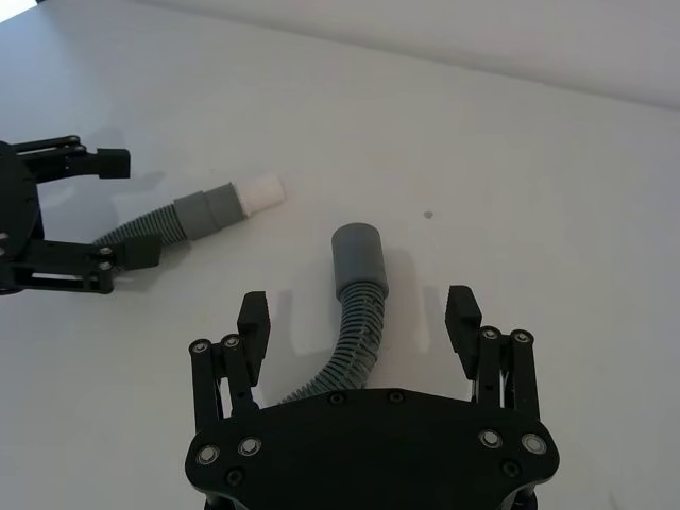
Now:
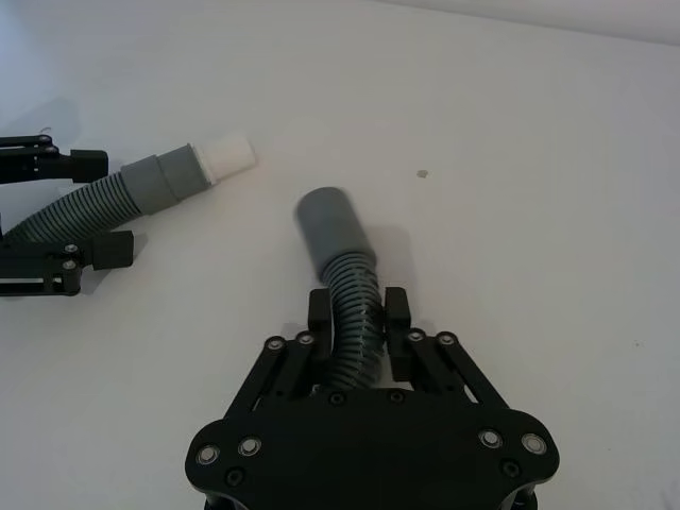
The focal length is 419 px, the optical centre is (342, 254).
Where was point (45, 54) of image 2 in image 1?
[105, 92]
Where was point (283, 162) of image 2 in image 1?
[309, 199]
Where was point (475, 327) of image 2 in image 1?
hidden
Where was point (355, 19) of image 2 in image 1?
[377, 73]
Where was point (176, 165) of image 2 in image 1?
[219, 199]
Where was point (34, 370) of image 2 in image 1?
[94, 367]
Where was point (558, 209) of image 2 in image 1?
[545, 254]
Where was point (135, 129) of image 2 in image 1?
[182, 163]
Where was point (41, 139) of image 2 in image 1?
moved
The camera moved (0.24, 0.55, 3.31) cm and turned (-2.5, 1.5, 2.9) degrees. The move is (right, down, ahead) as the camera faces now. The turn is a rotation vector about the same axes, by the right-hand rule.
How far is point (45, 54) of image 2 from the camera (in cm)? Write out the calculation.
Match in image 1: (105, 92)
Lens distortion: small
Corrected for the turn = (105, 92) rotated by (2.5, -1.5, -2.9) degrees = (77, 81)
Disparity in x = 77 − 45 = 32 px
Pixels from centre = 77 − 342 = -265 px
Depth = (focal length × move right − pixels from centre × move ahead) / disparity = (419 × 0.24 − (-265) × 3.31) / 32 = (100.56 − (-877.15)) / 32 = 977.71 / 32 = 30.6 cm
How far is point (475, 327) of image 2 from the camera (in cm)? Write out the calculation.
Match in image 1: hidden, so can't triangulate
Estimated depth ≈ 16.6 cm
